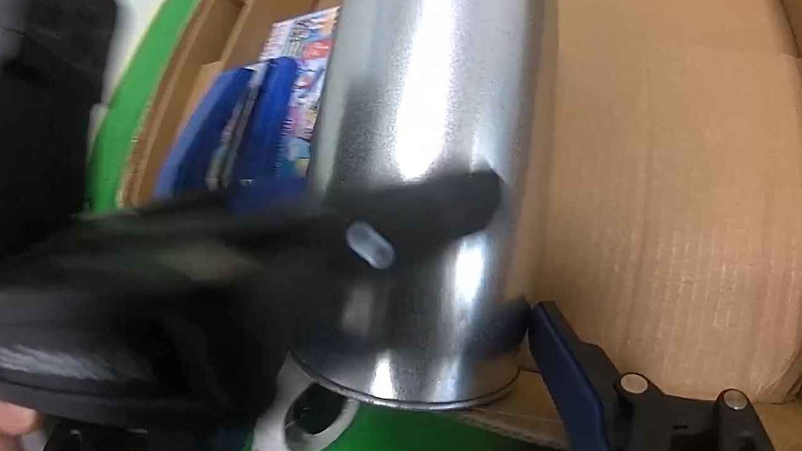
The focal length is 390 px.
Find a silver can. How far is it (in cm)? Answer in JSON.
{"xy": [438, 79], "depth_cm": 9.6}
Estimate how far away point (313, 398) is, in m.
0.162
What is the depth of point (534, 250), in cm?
10.9
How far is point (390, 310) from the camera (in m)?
0.095
